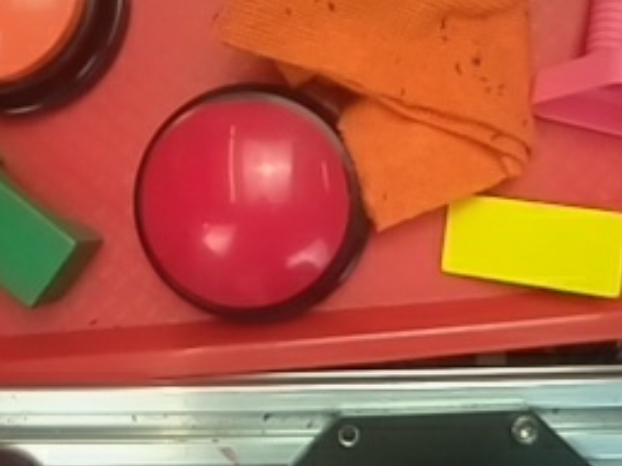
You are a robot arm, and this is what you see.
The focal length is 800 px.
camera-to-point x=551, y=73 distance	27.9 cm
pixel of the dark green block	x=1, y=222
Euclidean distance point x=303, y=114 to point x=524, y=291	10.6 cm
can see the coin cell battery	No
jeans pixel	No jeans in this image
